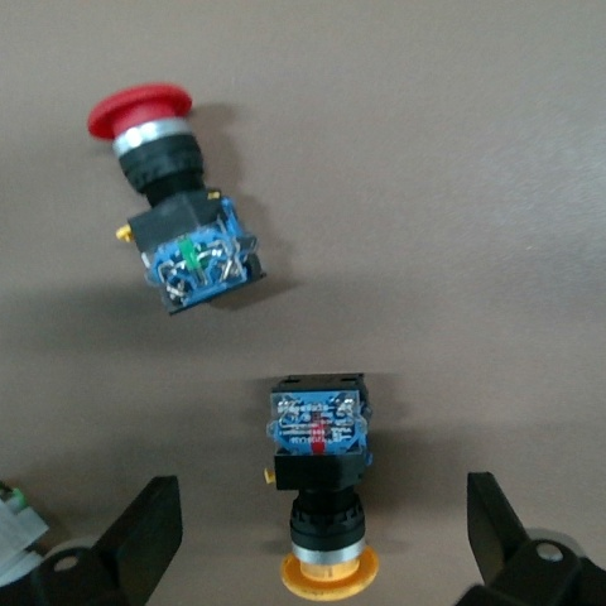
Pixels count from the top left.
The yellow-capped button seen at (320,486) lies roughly 1.9 cm from the fingertips.
